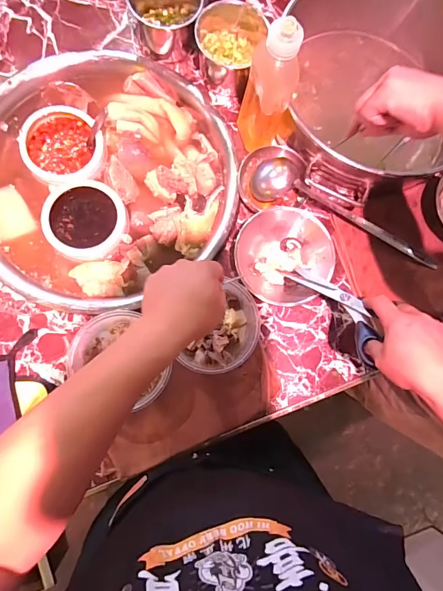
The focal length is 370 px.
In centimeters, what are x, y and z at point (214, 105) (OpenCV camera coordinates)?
(-1.2, -32.6, 64.1)

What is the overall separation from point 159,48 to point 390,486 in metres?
1.599

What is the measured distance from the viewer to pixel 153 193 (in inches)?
24.71

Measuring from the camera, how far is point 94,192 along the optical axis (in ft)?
2.002

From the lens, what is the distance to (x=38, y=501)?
28.8 cm

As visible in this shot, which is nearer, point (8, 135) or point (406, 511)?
point (8, 135)

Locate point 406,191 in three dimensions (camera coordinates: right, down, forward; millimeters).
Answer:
(320, -179, 646)

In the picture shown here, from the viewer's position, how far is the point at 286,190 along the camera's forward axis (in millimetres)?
587

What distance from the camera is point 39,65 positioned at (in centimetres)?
61.3

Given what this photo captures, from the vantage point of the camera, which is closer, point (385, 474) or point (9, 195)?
point (9, 195)

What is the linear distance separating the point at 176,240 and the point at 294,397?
312 mm

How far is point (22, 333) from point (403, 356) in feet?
1.713

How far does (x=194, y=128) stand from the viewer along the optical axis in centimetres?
66.5

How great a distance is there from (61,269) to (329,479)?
121.9 cm

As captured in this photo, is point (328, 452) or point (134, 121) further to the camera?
point (328, 452)

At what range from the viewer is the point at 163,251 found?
2.029ft

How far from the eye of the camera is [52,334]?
1.863 ft

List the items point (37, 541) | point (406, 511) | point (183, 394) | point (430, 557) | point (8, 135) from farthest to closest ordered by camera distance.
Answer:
point (406, 511), point (430, 557), point (8, 135), point (183, 394), point (37, 541)

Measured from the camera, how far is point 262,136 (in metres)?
0.602

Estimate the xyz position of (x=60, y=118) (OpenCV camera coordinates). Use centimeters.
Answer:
(-26.7, -29.4, 61.9)

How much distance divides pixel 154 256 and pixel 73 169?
200 millimetres

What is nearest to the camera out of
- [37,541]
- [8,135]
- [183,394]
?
[37,541]

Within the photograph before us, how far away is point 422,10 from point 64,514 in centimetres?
86.1
